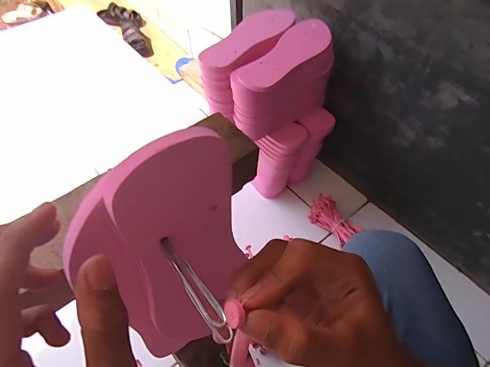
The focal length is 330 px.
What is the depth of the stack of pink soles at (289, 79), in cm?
71.4
